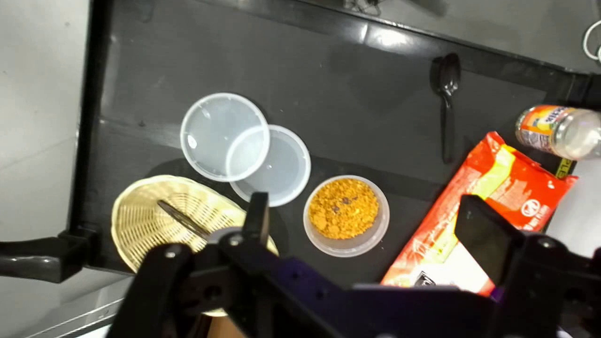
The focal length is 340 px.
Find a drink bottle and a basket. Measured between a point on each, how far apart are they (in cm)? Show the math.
Drink bottle: at (549, 129), depth ≈ 43.2 cm
Basket: at (140, 225), depth ≈ 47.8 cm
Gap across the image ≈ 54.8 cm
Depth gap = 47.8 − 43.2 = 4.6 cm
Distance = √(gap across the image² + depth gap²) = √(54.8² + 4.6²) = 55.0 cm
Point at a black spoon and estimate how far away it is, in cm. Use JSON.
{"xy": [449, 103], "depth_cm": 47.4}
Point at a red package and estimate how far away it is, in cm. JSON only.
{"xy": [436, 234], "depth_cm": 48.5}
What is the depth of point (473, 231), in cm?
14.6
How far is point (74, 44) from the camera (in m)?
0.44
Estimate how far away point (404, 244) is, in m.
0.53
